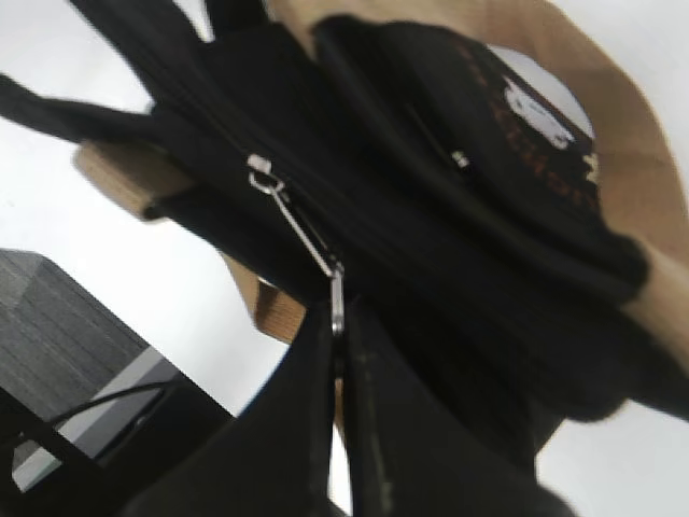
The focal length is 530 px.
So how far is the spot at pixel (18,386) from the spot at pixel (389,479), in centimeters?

I'd say 180.0 centimeters.

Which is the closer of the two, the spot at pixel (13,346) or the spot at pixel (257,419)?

The spot at pixel (257,419) sits closer.

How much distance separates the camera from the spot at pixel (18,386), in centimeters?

It's about 153.6 centimeters away.

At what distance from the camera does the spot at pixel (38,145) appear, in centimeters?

About 35.9 centimeters from the camera.

